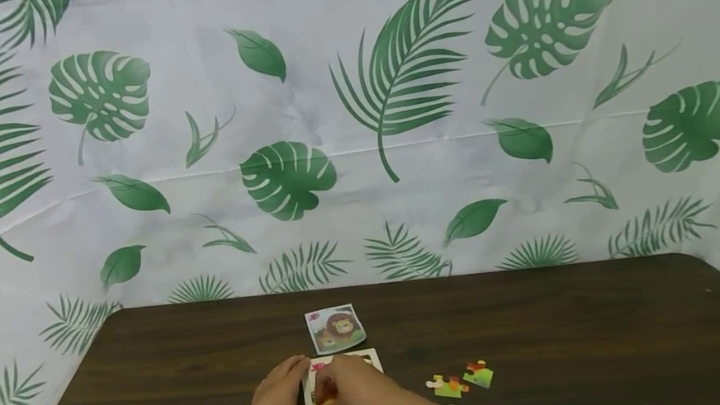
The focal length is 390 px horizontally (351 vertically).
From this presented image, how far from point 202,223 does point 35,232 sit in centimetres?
23.6

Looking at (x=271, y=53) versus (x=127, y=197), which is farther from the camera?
(x=127, y=197)

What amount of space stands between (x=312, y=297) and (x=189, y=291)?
22.3cm

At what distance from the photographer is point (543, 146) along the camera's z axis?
25.51 inches

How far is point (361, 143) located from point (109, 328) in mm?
550

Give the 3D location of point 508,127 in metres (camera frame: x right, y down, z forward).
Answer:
(0.214, -0.122, 0.627)

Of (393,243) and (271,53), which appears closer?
(271,53)

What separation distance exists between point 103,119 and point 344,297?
1.630 feet

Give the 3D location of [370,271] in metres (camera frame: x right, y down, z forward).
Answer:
(0.017, 0.135, 0.708)

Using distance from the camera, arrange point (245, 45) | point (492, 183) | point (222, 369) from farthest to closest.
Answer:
point (492, 183)
point (222, 369)
point (245, 45)

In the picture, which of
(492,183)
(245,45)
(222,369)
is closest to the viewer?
(245,45)

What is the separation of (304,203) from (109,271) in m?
0.360

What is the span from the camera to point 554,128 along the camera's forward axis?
0.637m

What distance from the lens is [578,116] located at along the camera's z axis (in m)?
0.634

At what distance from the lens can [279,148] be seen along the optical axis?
0.580 metres

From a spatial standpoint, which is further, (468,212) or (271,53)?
(468,212)

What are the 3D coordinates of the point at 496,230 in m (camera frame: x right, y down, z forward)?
(0.223, 0.053, 0.706)

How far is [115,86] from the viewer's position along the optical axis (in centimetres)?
49.4

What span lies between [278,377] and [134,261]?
0.341 meters

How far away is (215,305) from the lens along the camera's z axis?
0.678 metres

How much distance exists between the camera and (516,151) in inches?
25.42

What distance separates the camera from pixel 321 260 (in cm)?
68.7

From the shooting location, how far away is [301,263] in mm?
679
